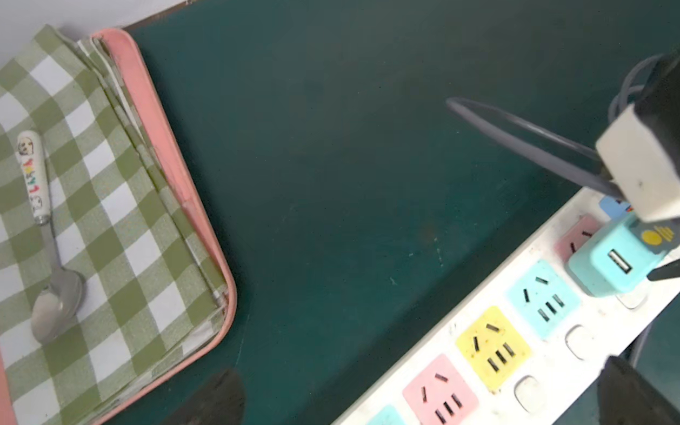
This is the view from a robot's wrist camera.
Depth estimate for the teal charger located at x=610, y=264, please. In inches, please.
6.4 in

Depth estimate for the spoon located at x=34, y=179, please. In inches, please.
14.1 in

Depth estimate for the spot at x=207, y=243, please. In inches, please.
12.2 in

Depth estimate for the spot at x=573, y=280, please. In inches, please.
8.0 in

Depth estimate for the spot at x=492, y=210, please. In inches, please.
10.1 in

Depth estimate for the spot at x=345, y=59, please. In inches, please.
12.8 in

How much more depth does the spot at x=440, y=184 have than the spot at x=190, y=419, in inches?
7.4 in

